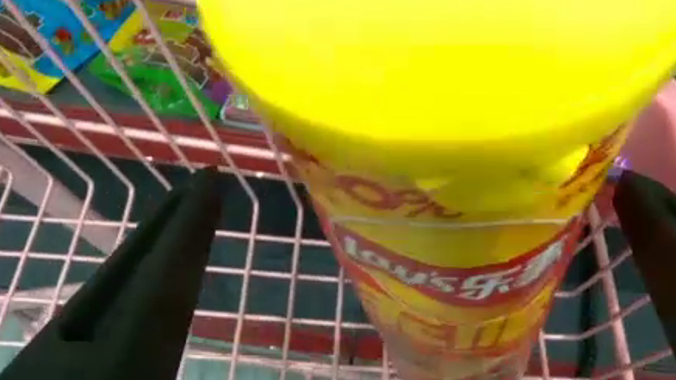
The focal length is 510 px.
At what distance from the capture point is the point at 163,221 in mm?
112

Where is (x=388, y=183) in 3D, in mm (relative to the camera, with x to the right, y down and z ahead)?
(7, -1, 72)

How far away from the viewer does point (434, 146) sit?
0.06m

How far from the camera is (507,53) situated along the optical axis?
0.06m

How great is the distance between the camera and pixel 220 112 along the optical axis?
1.425 ft

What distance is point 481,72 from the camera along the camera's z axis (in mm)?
63

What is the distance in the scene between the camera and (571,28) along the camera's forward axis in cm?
6.4

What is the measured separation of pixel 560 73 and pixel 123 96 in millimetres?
439

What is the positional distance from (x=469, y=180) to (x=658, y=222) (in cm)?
6.4

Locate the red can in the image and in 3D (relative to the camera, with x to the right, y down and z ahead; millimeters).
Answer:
(462, 278), at (23, 17, 92)

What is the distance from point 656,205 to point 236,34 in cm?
9.5

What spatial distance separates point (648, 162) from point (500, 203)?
139mm

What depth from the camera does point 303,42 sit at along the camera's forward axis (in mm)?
72

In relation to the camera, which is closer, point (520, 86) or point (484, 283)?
point (520, 86)

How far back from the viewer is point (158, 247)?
103 millimetres

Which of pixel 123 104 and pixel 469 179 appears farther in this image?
pixel 123 104

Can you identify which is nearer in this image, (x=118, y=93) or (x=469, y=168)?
(x=469, y=168)

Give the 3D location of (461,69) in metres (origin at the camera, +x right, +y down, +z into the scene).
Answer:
(0.016, -0.015, 0.063)
